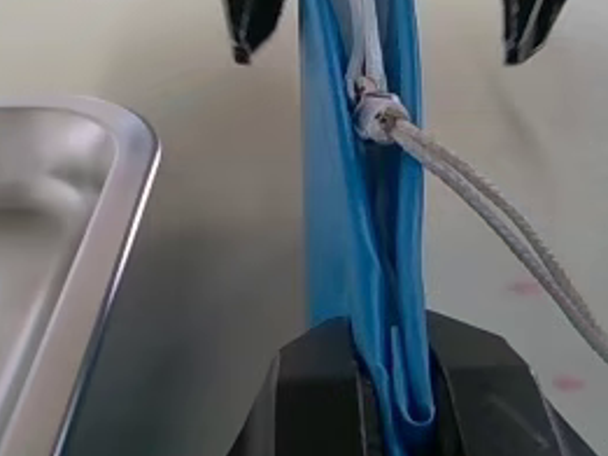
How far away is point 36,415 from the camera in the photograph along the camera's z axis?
16.0 cm

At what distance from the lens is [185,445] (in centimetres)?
18.5

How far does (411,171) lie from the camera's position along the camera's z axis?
0.099 meters

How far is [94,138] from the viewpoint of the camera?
0.255 meters

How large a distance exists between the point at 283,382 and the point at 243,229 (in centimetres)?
18.2

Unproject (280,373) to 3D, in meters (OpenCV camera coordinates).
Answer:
(-0.002, 0.012, 0.076)

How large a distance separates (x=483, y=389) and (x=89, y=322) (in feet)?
0.399

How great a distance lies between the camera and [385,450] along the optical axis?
0.243ft

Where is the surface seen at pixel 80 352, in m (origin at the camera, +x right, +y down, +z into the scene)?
(-0.042, 0.024, 0.174)

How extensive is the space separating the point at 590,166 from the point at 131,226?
0.149 meters

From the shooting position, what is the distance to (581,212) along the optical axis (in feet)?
0.859

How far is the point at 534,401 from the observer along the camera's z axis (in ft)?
0.238

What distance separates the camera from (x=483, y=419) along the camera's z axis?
0.070 meters

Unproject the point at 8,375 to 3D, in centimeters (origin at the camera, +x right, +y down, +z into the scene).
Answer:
(-6.8, 3.4, 21.1)

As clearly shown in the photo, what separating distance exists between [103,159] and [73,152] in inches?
0.60

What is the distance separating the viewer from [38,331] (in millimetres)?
220

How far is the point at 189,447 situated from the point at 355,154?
101 millimetres
